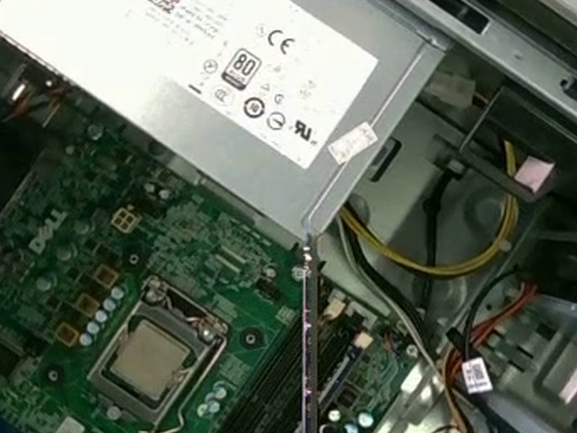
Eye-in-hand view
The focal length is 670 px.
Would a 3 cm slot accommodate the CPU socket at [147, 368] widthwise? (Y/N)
N
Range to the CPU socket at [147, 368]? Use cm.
The CPU socket at [147, 368] sits about 35 cm away.
